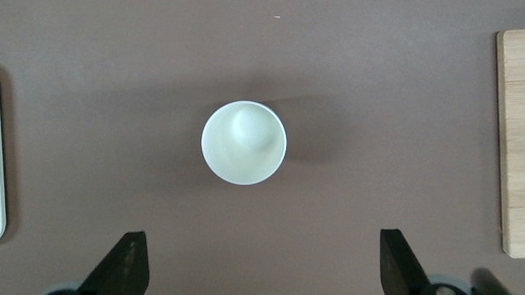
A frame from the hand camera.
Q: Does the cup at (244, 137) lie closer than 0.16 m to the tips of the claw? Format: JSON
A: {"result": false}
